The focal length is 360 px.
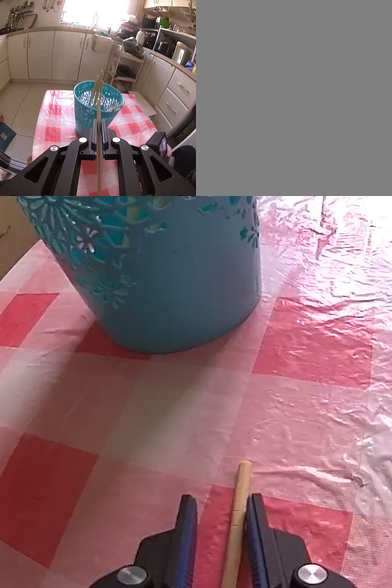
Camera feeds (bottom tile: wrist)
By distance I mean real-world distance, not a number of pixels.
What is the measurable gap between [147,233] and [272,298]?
0.090 m

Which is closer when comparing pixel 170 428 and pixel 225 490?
pixel 225 490

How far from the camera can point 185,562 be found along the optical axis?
8.5 cm

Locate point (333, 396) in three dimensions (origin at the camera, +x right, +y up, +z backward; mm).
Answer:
(59, -1, -148)

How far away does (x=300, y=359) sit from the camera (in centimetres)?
16.4

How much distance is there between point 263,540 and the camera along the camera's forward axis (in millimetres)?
91

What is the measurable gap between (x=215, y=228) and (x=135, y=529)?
0.126m

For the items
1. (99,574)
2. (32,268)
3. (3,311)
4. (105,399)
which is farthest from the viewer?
(32,268)

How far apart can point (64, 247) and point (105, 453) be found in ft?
0.309

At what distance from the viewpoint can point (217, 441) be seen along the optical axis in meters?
0.149

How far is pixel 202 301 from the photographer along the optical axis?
0.541 ft

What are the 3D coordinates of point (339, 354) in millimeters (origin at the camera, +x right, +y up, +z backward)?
(68, 19, -160)

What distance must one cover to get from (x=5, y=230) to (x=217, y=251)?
1.342 metres

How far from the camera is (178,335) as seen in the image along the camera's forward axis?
17.8 cm

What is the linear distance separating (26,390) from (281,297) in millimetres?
159

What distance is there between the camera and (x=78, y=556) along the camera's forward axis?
13.1 centimetres

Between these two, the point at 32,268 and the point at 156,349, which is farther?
the point at 32,268

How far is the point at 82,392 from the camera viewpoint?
7.36 inches

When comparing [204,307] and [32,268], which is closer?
[204,307]

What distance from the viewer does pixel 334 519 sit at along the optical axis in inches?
4.57

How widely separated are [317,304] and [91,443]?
5.41 inches

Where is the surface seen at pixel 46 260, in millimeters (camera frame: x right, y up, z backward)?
(-139, 123, -299)

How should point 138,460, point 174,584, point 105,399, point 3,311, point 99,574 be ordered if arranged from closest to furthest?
point 174,584 → point 99,574 → point 138,460 → point 105,399 → point 3,311
